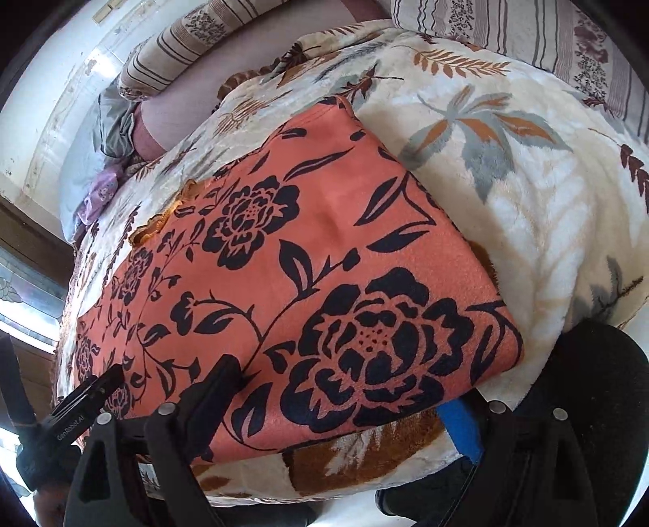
Prompt: In terms of distance from the camera, by what margin does the spot at pixel column 329, row 121 exceed the spot at pixel column 218, row 326? In m, please.
Response: 0.037m.

Prompt: I'd like the distance from the camera to the spot at pixel column 500, row 104. In m, please.
Response: 0.136m.

Prompt: The spot at pixel column 190, row 185: how much farther than the spot at pixel column 393, row 408? In m, please.
Response: 0.172m.

Prompt: So how far away from us is the spot at pixel column 370, row 355 in this picture? In m, please.
Response: 0.090m.

Prompt: Distance of the spot at pixel column 200, row 124 from camera < 0.8m? (yes/no)
Response: Yes.

